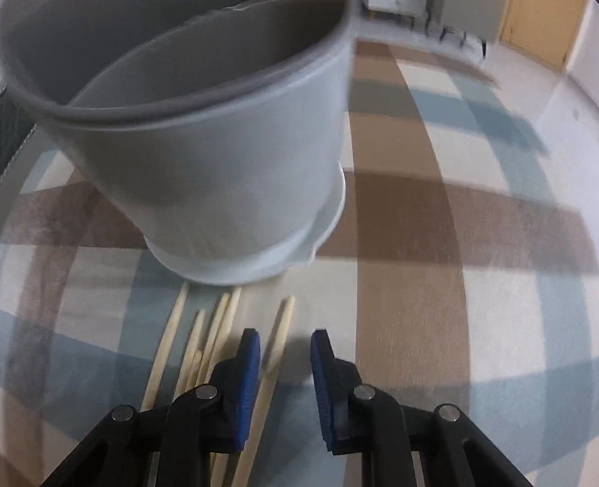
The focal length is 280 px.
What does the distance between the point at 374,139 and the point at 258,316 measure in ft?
0.47

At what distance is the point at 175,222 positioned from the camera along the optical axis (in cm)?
8.0

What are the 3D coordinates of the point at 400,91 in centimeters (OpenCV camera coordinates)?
(9.3, -14.1, 22.0)

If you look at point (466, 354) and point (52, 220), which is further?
point (52, 220)

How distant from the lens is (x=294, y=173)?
0.272 ft

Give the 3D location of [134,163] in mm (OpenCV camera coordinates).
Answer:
(-37, -19, 54)

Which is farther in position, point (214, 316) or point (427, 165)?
point (427, 165)

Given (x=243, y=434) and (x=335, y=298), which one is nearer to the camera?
(x=243, y=434)

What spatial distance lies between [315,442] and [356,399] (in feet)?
0.18

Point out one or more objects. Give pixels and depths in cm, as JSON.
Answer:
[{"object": "checked rug", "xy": [438, 222], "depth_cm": 15.2}, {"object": "loose chopstick", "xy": [274, 359], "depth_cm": 11.9}, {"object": "grey holder", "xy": [206, 140], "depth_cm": 5.5}]

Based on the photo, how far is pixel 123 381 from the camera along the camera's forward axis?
112mm

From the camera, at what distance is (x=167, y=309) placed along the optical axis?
0.13m

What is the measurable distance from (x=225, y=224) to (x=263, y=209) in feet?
0.04

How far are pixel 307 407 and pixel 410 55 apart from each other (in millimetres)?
365

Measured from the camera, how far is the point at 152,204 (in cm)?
7.1

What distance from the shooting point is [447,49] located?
0.29 metres

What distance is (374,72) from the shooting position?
0.24 m

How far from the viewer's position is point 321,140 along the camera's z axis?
8.1cm
